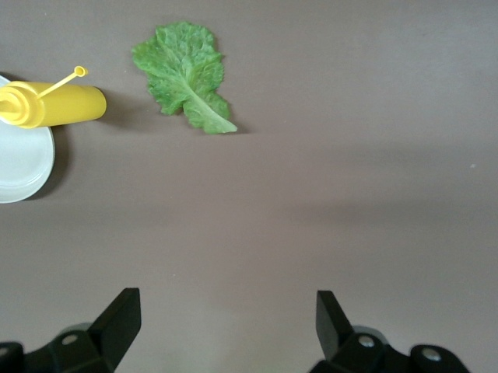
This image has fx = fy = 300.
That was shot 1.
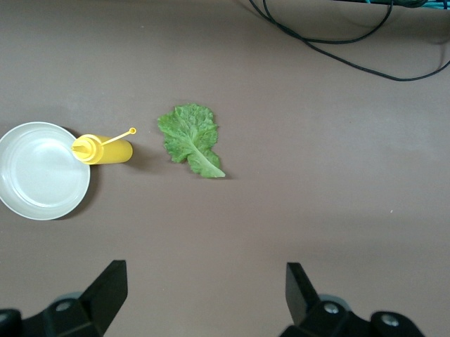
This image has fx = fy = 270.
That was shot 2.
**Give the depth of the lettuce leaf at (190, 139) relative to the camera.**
I'd estimate 541 mm.

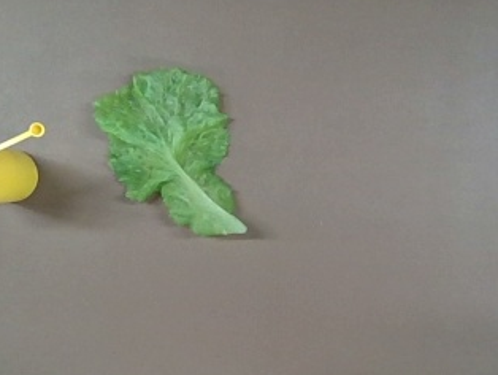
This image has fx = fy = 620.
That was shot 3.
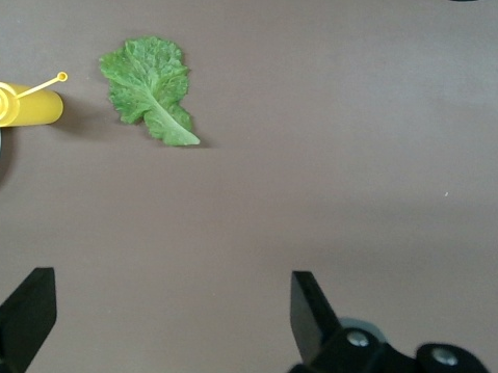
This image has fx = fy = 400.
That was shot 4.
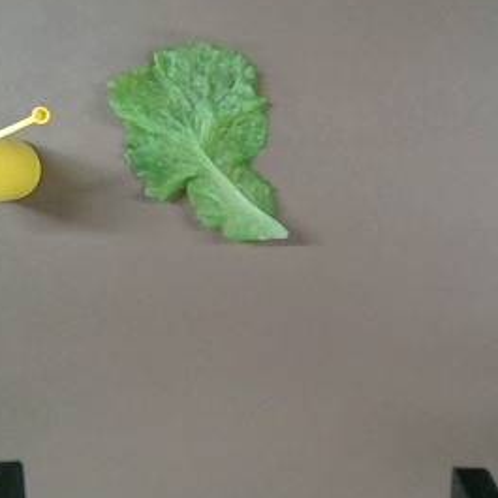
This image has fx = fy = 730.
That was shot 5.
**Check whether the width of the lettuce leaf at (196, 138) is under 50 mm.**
No.

